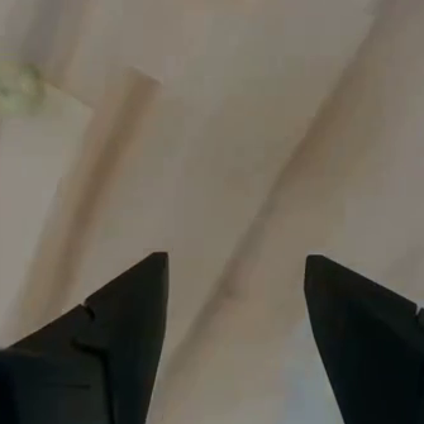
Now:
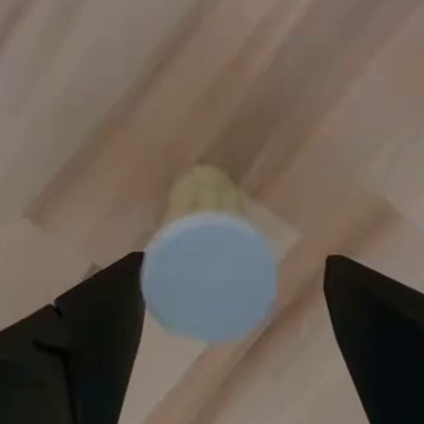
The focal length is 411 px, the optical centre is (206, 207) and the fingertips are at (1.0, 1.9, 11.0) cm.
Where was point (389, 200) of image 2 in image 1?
[139, 69]
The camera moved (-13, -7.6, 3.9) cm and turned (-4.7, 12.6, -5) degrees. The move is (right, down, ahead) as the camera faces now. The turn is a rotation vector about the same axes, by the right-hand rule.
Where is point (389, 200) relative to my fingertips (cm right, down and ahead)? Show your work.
Match in image 1: (139, 69)
Lens distortion: small
Without the rotation = (139, 69) rotated by (4.7, -12.6, 5) degrees = (53, 10)
Parallax in x = 53 - 389 = -336 px
Pixels from centre = 53 - 206 = -153 px
Depth = (focal length · move right - pixels from centre · move ahead) / parallax = (411 · (-13) - (-153) · 3.9) / (-336) = (-5343 - (-596.7)) / (-336) = -4746.3 / (-336) = 14.1 cm
Right of the camera = (x - centre x) · depth / focal length = (389 - 206) · 14.1 / 411 = 6.3 cm
Down from the camera = (y - centre y) · depth / focal length = (200 - 207) · 14.1 / 411 = -0.2 cm
Offset = (right, down, depth) - fingertips = (6.3, -0.2, 14.1) - (1.0, 1.9, 11.0) = (5.3, -2.1, 3.1) cm
Would closing now pinch that exact spot? no
